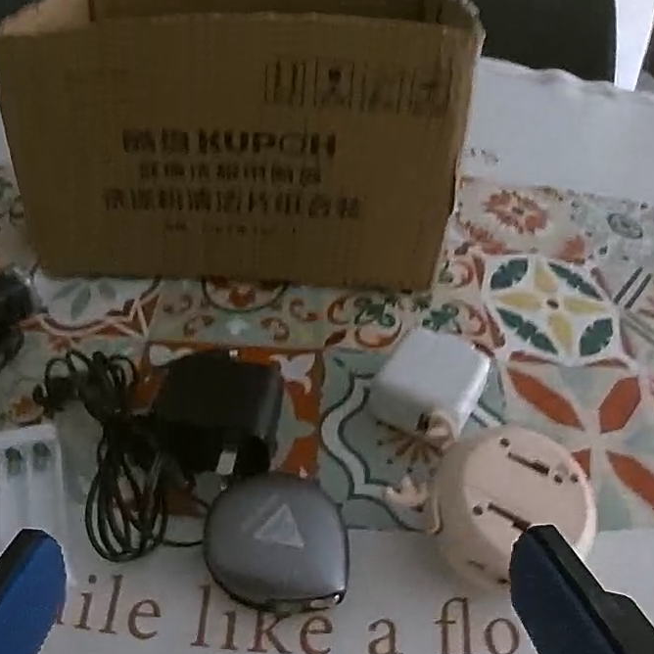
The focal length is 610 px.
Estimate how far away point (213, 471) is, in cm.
24.4
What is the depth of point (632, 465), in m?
0.258
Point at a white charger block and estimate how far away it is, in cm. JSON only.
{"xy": [431, 380], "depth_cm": 25.7}
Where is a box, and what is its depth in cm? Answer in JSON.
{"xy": [256, 124], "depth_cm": 25.7}
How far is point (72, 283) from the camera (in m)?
0.342
